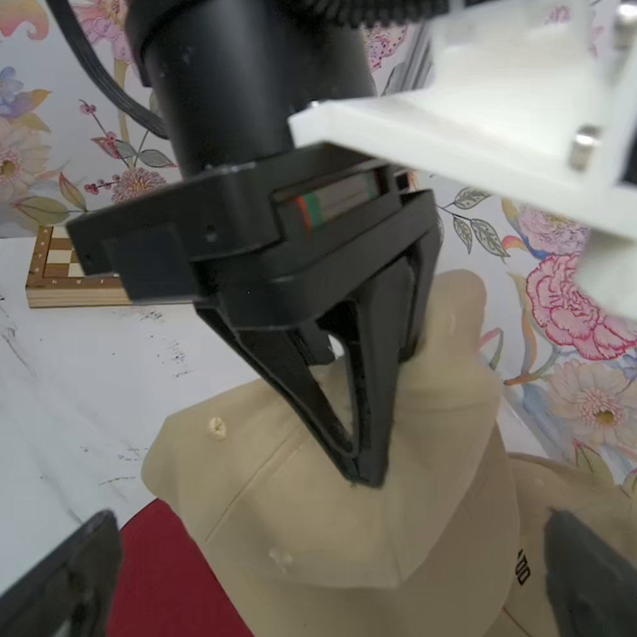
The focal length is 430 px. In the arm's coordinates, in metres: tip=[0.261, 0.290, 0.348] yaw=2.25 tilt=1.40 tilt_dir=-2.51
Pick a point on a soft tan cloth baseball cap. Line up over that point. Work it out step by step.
Soft tan cloth baseball cap: at (330, 545)
Going straight down, the gripper lands: below the picture
Error right in the picture ≈ 0.016 m
Error up in the picture ≈ 0.026 m
Picture right, in the arm's axes = (cos(yaw), sin(yaw)) = (cos(2.25), sin(2.25)) = (-0.628, 0.778)
Picture up, in the arm's axes = (-sin(yaw), cos(yaw)) = (-0.778, -0.628)
Move = error right × picture right + error up × picture up = 0.016 × (-0.628, 0.778) + 0.026 × (-0.778, -0.628) = (-0.030, -0.004) m
Goal = tip + move = (0.261, 0.290) + (-0.030, -0.004) = (0.231, 0.286) m
Length of the move = √((-0.030)² + (-0.004)²) = 0.030 m
Lined up before the move (within 0.02 m)? 0.030 ≥ 0.02, so no
